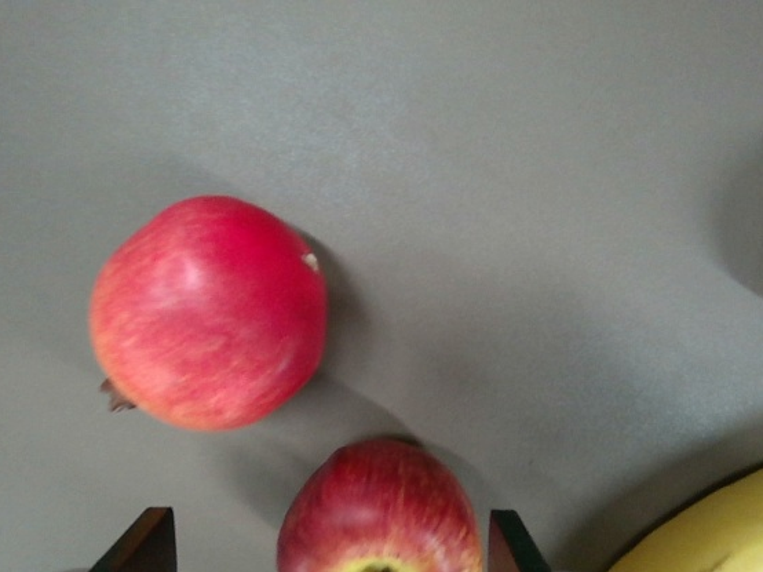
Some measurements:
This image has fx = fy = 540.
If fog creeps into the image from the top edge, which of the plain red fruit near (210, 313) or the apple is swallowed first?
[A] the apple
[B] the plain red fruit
B

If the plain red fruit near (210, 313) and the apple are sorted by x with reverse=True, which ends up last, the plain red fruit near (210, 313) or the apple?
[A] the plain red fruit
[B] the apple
A

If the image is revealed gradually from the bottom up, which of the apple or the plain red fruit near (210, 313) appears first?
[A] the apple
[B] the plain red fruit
A

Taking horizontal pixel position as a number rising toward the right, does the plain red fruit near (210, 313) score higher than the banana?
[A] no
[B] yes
A

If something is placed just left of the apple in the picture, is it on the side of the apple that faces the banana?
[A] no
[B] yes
A

